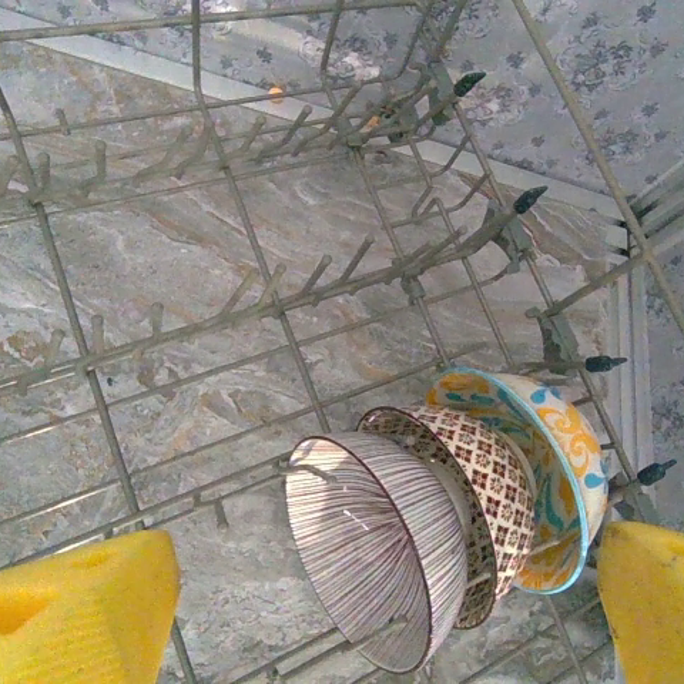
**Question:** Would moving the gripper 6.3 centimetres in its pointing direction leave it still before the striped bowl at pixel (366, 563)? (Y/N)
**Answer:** Y

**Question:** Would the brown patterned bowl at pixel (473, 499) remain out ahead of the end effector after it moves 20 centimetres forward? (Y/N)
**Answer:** N

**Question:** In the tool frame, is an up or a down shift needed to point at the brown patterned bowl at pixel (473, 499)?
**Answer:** Down

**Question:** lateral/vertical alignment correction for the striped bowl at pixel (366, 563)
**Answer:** Left by 0.9 centimetres / down by 16.0 centimetres

